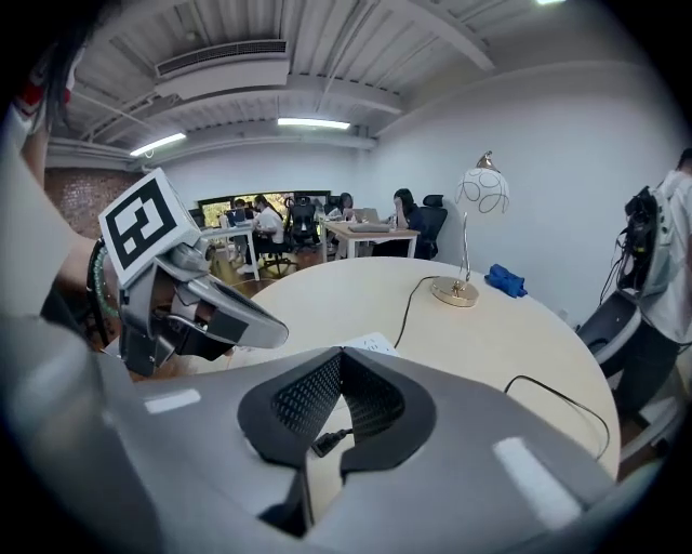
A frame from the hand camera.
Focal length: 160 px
Where along the depth axis is the spot at column 309, row 169, counting from the camera?
3.13 metres
Where along the depth axis is the spot at column 376, row 246, counting from the camera?
1.98 metres
Where along the depth axis is the spot at column 207, row 315, counting from the camera?
0.10 metres
Where along the depth axis is the spot at column 253, row 300, counting from the camera?
0.40 metres
Where along the depth axis is the spot at column 261, row 219, counting from the camera?
2.02 metres
